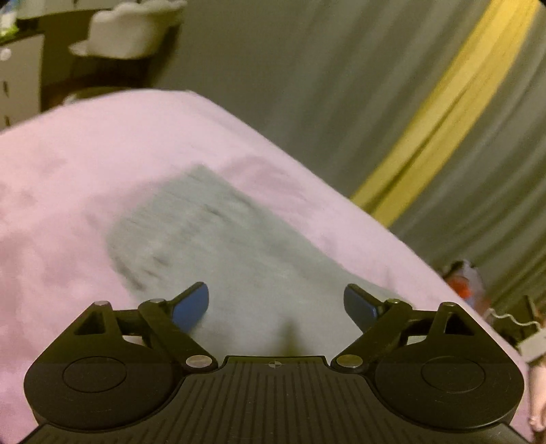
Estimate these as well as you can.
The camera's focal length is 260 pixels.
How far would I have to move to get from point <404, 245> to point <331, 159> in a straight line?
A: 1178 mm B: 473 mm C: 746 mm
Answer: C
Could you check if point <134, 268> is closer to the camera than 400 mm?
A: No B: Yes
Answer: B
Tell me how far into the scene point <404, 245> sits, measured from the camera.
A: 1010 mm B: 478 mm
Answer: B
